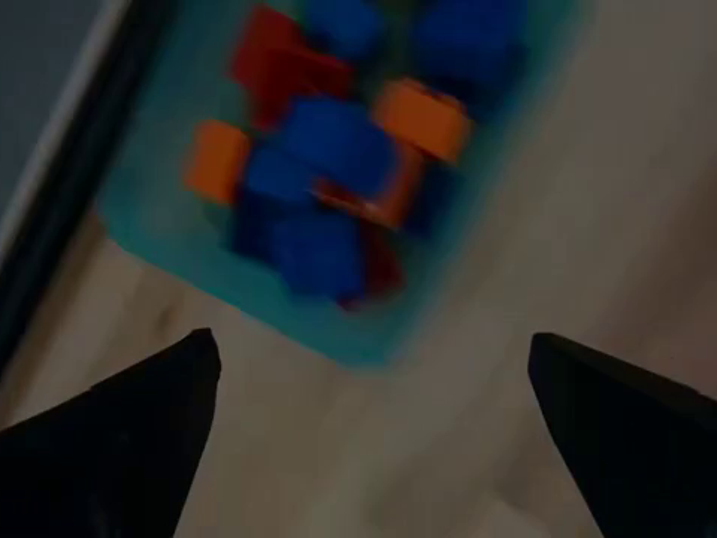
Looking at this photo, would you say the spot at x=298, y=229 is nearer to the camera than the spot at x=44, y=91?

Yes.

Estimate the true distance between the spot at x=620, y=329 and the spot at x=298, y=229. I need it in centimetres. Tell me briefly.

I'd say 15.4 centimetres.

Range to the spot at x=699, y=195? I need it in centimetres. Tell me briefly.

21.7 centimetres, roughly.

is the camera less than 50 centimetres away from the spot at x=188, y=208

Yes.

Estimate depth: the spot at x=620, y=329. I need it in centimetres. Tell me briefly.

22.5 centimetres.

